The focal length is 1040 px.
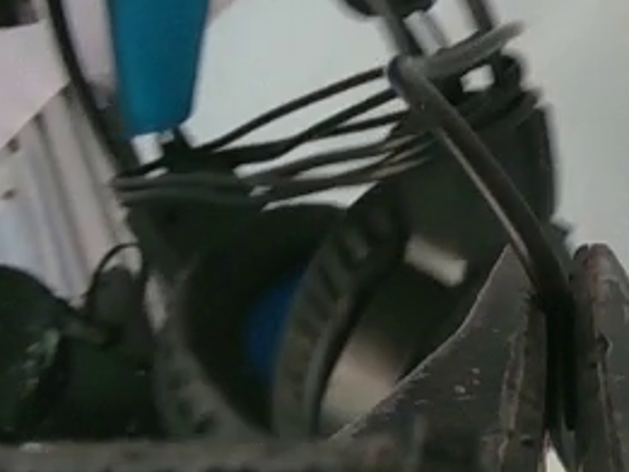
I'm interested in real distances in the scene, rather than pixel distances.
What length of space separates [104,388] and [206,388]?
0.32 meters

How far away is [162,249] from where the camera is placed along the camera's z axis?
1.166 feet

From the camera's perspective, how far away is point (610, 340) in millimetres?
100

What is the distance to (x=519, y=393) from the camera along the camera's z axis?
0.09 metres

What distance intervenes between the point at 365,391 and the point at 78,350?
38.3 centimetres

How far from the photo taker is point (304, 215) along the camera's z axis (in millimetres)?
354

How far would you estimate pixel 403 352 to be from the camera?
270 millimetres

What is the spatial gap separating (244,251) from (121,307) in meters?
0.37

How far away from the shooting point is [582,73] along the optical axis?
546 mm

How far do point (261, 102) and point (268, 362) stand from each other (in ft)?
1.35

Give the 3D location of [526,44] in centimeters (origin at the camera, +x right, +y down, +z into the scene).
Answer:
(12.0, -10.9, 58.1)

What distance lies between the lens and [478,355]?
0.10 meters

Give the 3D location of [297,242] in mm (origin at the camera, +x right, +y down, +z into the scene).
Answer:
(-4, 1, 349)

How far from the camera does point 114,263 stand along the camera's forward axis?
74.0cm

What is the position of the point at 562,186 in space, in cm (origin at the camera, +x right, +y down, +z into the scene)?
(12.8, -2.5, 52.7)

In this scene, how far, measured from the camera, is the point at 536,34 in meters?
0.58
